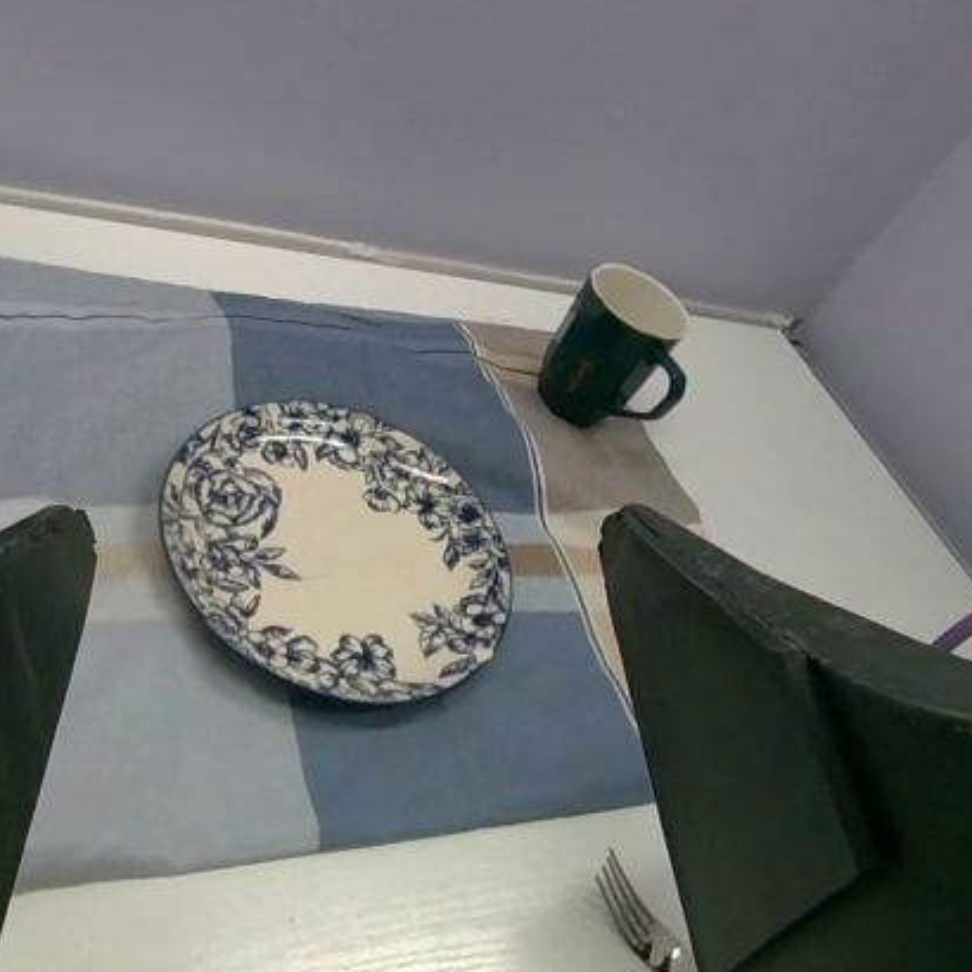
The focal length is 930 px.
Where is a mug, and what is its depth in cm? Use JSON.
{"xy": [612, 347], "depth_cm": 67.9}
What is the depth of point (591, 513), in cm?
66.1
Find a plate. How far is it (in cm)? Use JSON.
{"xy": [337, 553], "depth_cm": 54.9}
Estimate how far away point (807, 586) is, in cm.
70.3
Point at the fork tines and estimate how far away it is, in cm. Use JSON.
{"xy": [634, 909], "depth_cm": 46.0}
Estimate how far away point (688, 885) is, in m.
0.11
